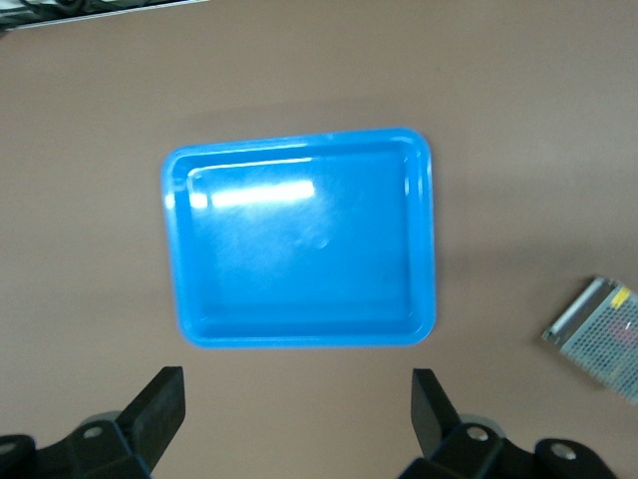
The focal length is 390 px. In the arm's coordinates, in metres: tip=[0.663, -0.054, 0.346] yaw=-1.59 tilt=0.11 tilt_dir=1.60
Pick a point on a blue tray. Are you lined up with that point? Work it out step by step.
Blue tray: pixel (299, 239)
Spot straight below the gripper: (344, 266)
Gap right in the image ~ -0.058 m
Gap up in the image ~ 0.036 m
Image right, in the arm's axes = (cos(yaw), sin(yaw)) = (cos(-1.59), sin(-1.59)) = (-0.019, -1.000)
Image up, in the arm's axes = (-sin(yaw), cos(yaw)) = (1.000, -0.019)
Move = gap right * image right + gap up * image up = -0.058 * (-0.019, -1.000) + 0.036 * (1.000, -0.019) = (0.037, 0.057) m
New position = tip + move = (0.663, -0.054) + (0.037, 0.057) = (0.700, 0.003) m
Distance to move = sqrt(0.037**2 + 0.057**2) = 0.068 m
Lined up (within 0.02 m)? 0.068 >= 0.02, so no
